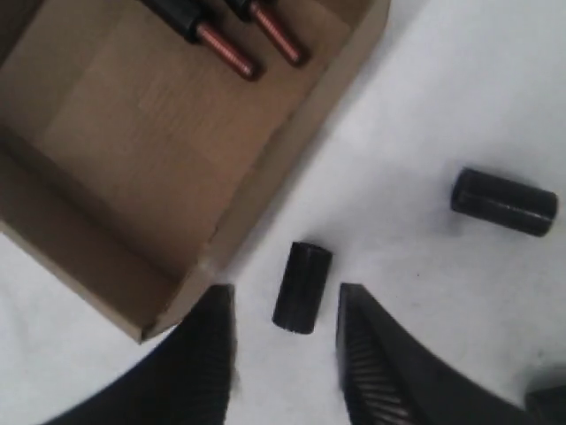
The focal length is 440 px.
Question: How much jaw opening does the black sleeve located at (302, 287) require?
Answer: 0.7 inches.

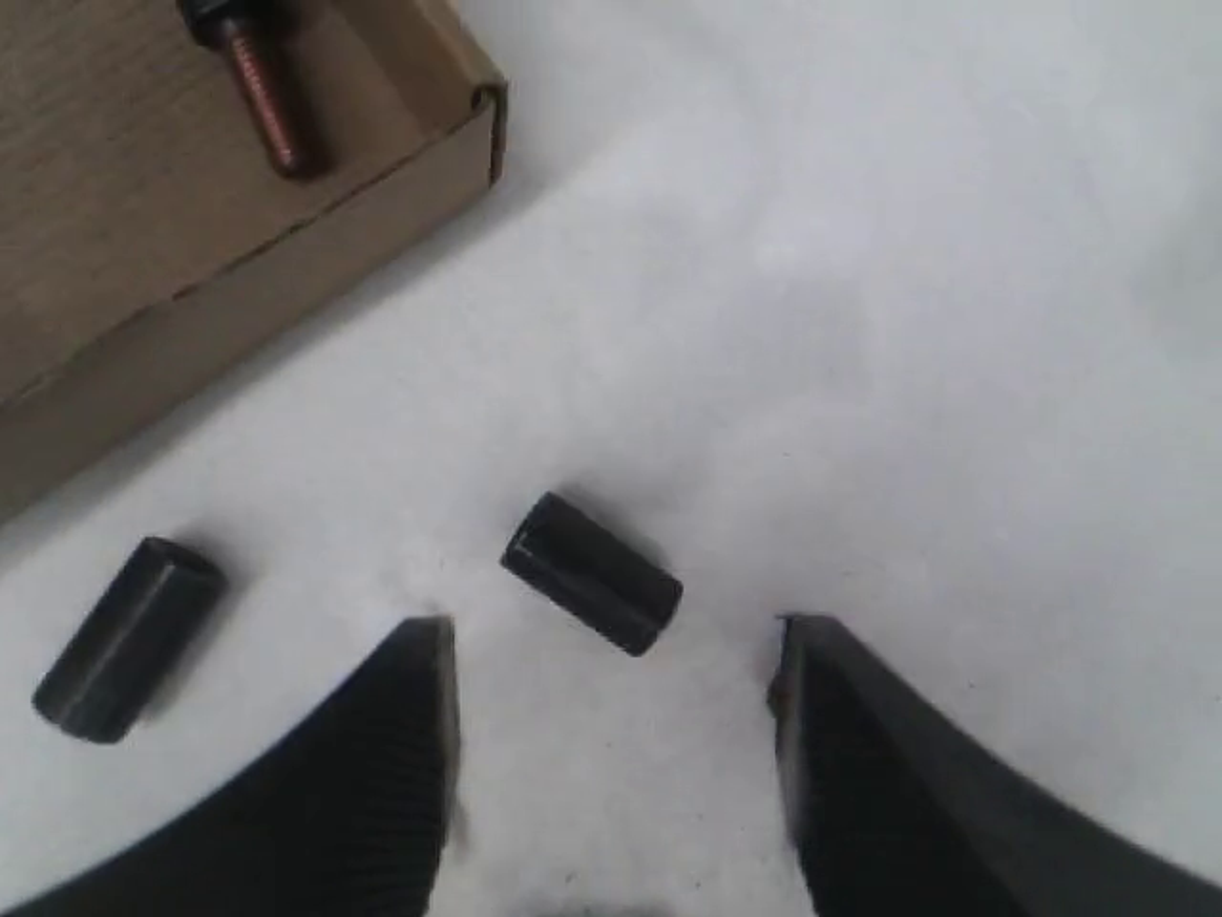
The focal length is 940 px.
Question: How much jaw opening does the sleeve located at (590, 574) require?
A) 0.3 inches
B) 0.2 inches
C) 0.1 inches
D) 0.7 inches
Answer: D

